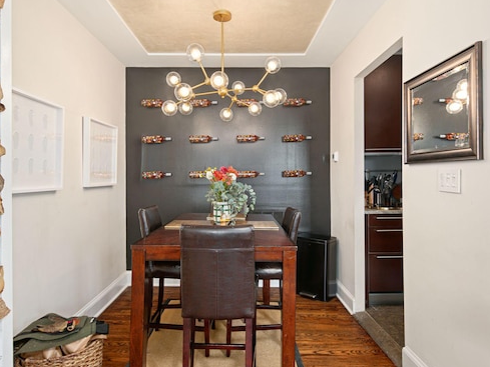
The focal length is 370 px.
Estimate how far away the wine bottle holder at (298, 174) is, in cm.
428.9
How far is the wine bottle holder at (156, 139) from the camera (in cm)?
432.4
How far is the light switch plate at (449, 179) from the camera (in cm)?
188.7
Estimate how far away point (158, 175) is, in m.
4.312
